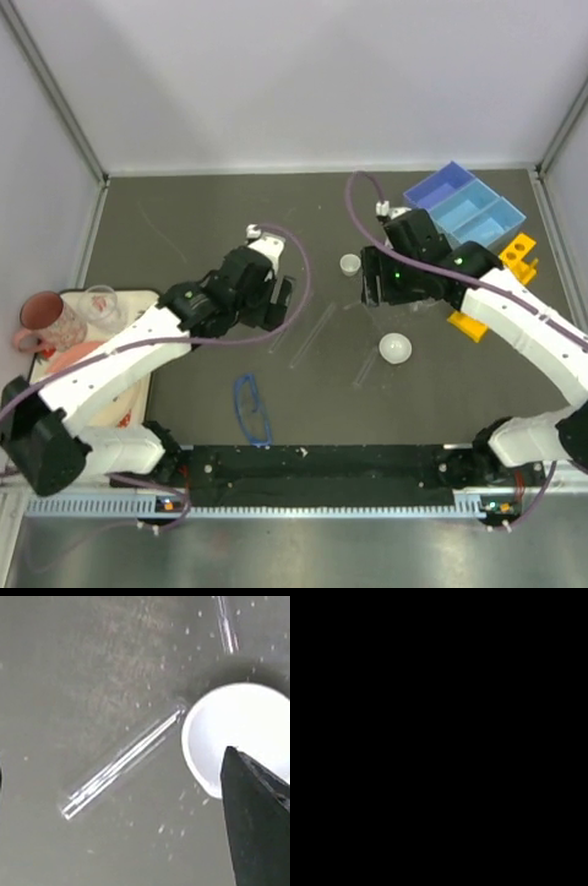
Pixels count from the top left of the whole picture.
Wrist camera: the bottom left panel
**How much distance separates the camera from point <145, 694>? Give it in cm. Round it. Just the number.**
32

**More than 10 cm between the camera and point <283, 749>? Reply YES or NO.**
YES

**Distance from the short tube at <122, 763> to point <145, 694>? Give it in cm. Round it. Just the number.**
5

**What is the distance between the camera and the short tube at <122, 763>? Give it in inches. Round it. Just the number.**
13

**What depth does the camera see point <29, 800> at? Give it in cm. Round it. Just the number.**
36

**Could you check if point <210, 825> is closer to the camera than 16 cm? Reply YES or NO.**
NO

